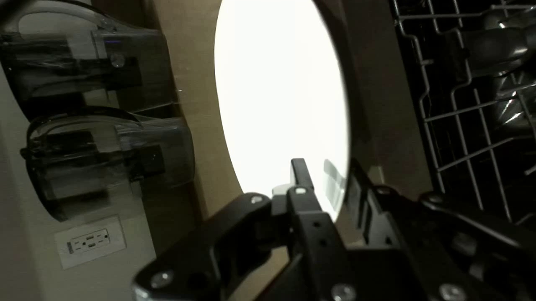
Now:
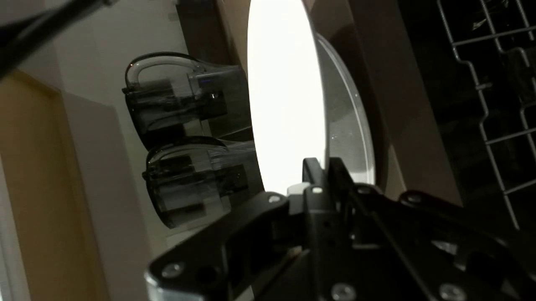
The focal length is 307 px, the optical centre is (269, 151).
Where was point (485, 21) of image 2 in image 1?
[427, 1]
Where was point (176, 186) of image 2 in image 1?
[70, 168]
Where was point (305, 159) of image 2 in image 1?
moved
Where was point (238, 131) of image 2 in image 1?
[155, 108]
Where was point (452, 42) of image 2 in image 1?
[399, 15]
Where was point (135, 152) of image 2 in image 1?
[12, 126]
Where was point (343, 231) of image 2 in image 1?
on the gripper
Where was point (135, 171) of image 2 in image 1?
[11, 150]
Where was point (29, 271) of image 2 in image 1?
out of view
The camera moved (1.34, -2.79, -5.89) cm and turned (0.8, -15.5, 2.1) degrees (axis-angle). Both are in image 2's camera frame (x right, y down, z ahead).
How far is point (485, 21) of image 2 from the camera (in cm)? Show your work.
Same point in image 1: (427, 1)
Lens distortion: small
With the camera's turn undone = (427, 1) rotated by (-0.8, 15.5, -2.1) degrees = (543, -32)
Parallax in x = 543 − 485 = 58 px
Pixels from centre = 543 − 269 = 274 px
Depth = (focal length × move right − pixels from centre × move ahead) / parallax = (307 × 1.34 − 274 × (-5.89)) / 58 = (411.38 − (-1613.86)) / 58 = 2025.24 / 58 = 34.9 cm
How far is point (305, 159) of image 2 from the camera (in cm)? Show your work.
Same point in image 1: it moved, so can't triangulate
Depth by eye ≈ 16.7 cm
